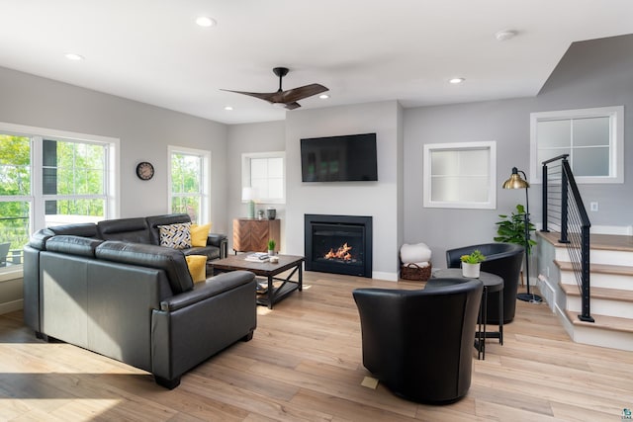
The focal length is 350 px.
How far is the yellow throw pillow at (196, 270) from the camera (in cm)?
275.6
